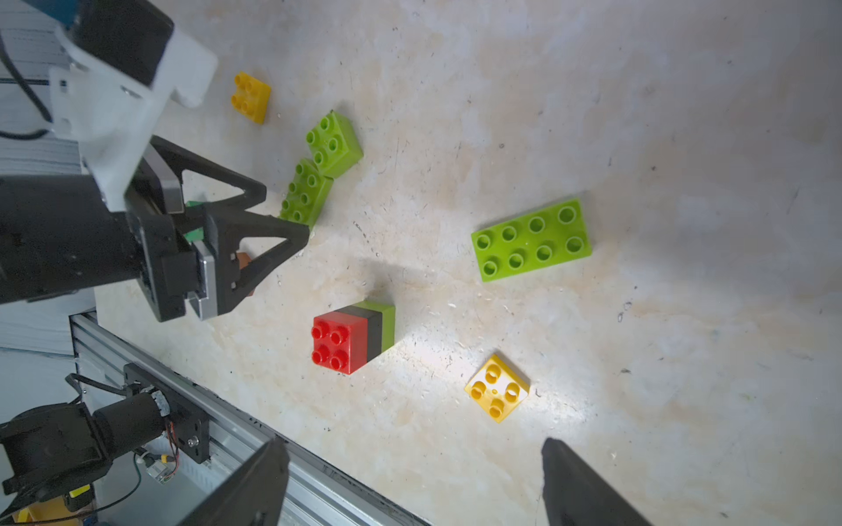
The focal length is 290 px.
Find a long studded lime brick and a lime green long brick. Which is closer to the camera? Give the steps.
Long studded lime brick: at (542, 239), depth ≈ 17.5 cm
Lime green long brick: at (311, 187), depth ≈ 24.2 cm
Depths: 17.5 < 24.2
Closer to the camera: long studded lime brick
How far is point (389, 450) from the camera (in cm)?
26.2
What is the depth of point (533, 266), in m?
0.178
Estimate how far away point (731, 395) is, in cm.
15.3
